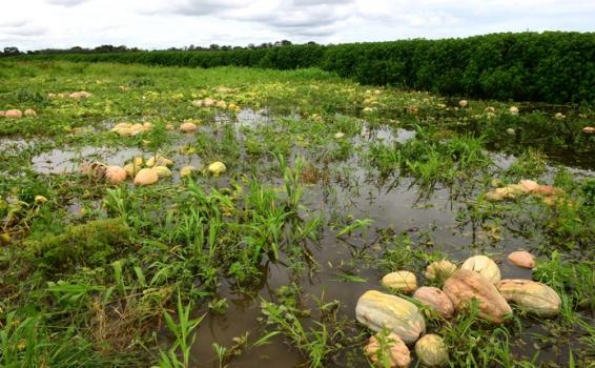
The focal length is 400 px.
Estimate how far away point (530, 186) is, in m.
4.145
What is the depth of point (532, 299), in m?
2.463
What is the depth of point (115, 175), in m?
4.383
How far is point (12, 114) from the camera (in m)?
7.730
